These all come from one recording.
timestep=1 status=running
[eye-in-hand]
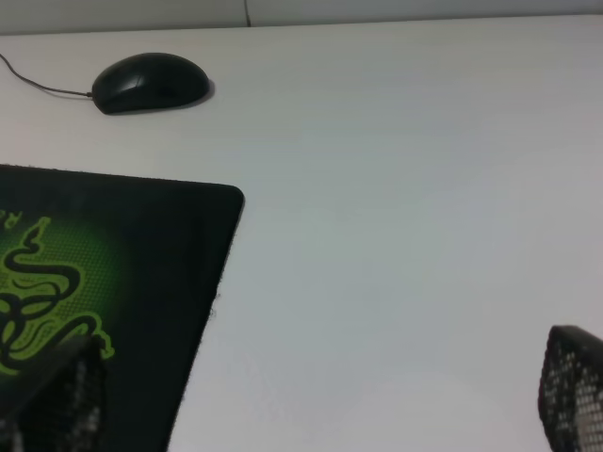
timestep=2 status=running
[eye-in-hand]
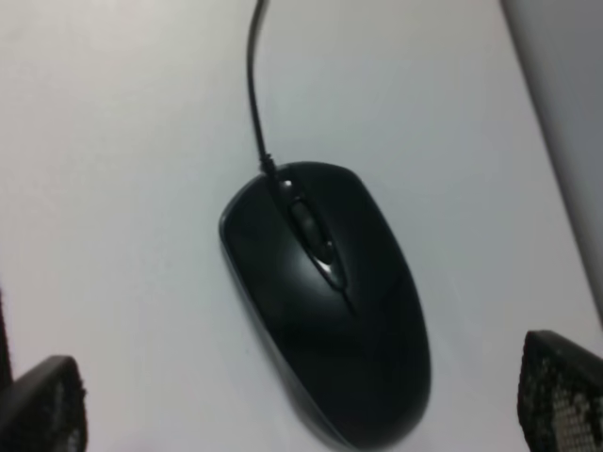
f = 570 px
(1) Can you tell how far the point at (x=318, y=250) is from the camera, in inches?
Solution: about 7.6 inches
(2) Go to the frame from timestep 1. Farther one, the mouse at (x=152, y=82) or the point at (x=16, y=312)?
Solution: the mouse at (x=152, y=82)
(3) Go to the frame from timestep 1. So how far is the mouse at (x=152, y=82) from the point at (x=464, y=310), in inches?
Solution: about 13.8 inches
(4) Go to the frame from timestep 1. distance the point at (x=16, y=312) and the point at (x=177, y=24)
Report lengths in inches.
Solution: about 15.2 inches
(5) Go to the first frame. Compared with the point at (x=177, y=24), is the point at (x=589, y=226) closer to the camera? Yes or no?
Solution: yes
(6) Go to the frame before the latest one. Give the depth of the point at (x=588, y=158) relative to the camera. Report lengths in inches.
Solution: about 19.6 inches
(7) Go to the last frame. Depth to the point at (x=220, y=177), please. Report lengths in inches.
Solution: about 8.8 inches
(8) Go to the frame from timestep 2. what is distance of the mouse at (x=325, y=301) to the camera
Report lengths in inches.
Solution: about 7.7 inches
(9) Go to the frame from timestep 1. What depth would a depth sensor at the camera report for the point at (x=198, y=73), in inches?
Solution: about 22.1 inches
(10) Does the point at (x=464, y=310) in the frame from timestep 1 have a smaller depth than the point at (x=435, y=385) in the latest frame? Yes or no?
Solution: no
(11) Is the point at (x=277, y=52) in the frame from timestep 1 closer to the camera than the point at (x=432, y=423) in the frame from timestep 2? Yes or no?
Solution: no
